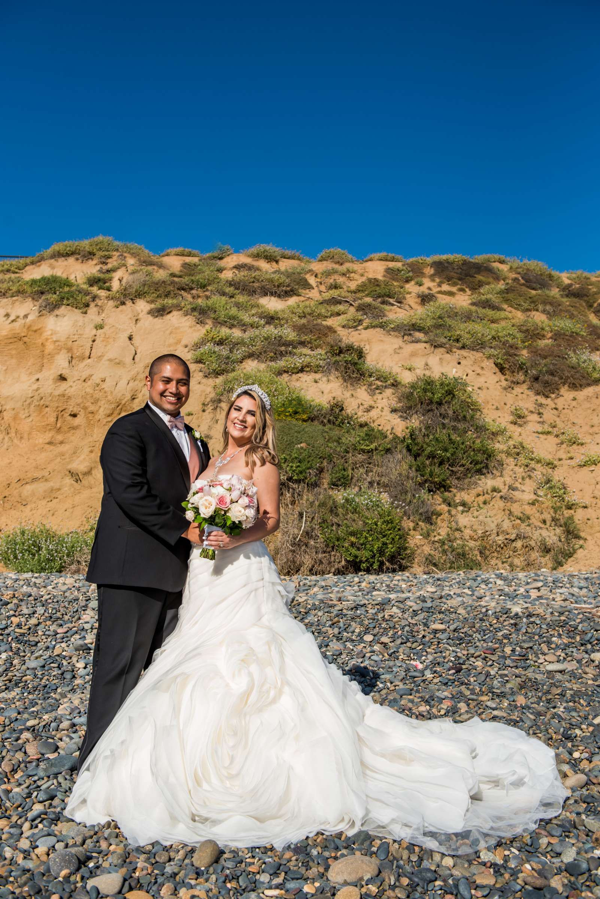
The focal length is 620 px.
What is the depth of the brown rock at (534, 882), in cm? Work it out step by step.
Opposite edges: (522, 875), (548, 885)
Real span: about 12.7 cm
Span in the image = sqrt((548 - 522)^2 + (885 - 875)^2) = 28 px
Depth = focal length * real span / span in the image = 620 * 12.7 / 28 = 281.2 cm
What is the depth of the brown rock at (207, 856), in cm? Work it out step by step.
Opposite edges: (193, 854), (219, 854)
Real span: about 12.7 cm
Span in the image = 219 - 193 = 26 px
Depth = focal length * real span / span in the image = 620 * 12.7 / 26 = 302.8 cm
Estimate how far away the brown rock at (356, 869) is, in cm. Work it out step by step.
Opposite edges: (327, 873), (378, 865)
Real span: about 24.3 cm
Span in the image = sqrt((378 - 327)^2 + (873 - 865)^2) = 52 px
Depth = focal length * real span / span in the image = 620 * 24.3 / 52 = 289.7 cm
